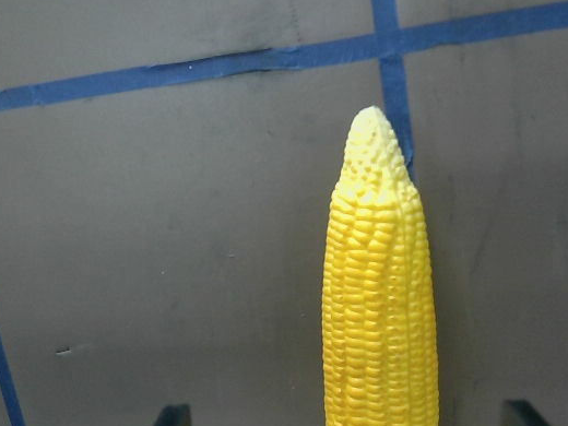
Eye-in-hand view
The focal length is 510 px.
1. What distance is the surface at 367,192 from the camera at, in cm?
roughly 19.3 centimeters
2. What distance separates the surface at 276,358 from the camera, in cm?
roughly 25.7 centimeters
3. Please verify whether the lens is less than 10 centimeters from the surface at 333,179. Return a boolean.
false
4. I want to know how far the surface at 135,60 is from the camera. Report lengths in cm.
roughly 24.1 centimeters
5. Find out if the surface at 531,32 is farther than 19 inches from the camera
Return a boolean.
false
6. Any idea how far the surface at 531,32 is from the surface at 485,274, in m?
roughly 0.104 meters
